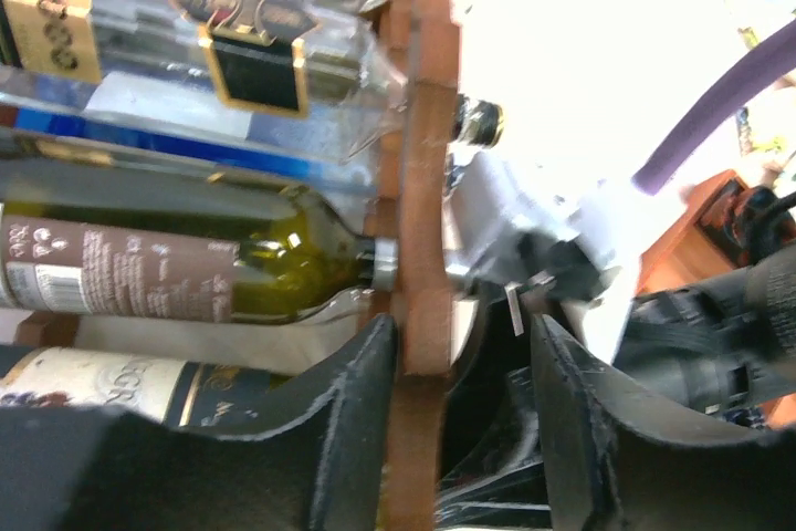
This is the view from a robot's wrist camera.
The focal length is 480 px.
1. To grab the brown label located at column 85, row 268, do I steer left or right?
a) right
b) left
b
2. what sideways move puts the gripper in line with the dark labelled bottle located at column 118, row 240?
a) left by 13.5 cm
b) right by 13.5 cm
a
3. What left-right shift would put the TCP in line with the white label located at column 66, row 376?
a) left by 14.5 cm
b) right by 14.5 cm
a
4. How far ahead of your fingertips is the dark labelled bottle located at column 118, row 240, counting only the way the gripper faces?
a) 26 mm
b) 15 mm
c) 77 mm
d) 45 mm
d
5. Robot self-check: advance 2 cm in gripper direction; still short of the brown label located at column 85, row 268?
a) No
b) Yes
b
